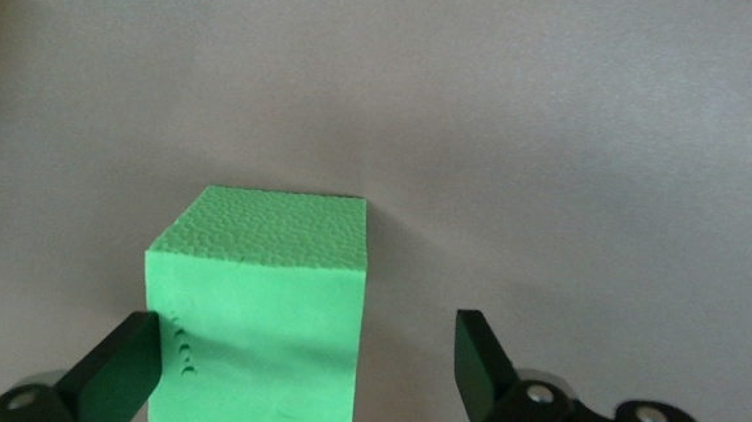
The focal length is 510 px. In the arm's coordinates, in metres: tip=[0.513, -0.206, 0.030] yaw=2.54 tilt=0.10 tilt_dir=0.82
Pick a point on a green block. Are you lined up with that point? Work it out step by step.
Green block: at (258, 330)
Going straight down, the gripper lands at: (307, 338)
Gap right in the image: about -0.011 m
Gap up in the image: about 0.016 m
Image right, in the arm's axes = (cos(yaw), sin(yaw)) = (cos(2.54), sin(2.54)) = (-0.824, 0.566)
Image up, in the arm's axes = (-sin(yaw), cos(yaw)) = (-0.566, -0.824)
Move = gap right * image right + gap up * image up = -0.011 * (-0.824, 0.566) + 0.016 * (-0.566, -0.824) = (0.000, -0.019) m
New position = tip + move = (0.513, -0.206) + (0.000, -0.019) = (0.513, -0.225) m
Distance to move = sqrt(0.000^2 + (-0.019)^2) = 0.019 m
Lined up (within 0.02 m)? 0.019 < 0.02, so yes
